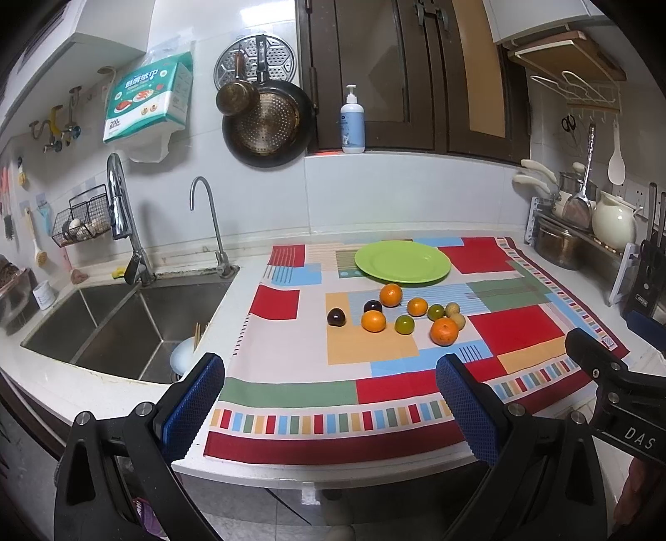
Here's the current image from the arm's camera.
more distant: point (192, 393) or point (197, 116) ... point (197, 116)
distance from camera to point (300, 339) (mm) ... 374
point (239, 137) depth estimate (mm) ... 502
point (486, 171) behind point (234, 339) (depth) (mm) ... 218
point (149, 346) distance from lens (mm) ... 603
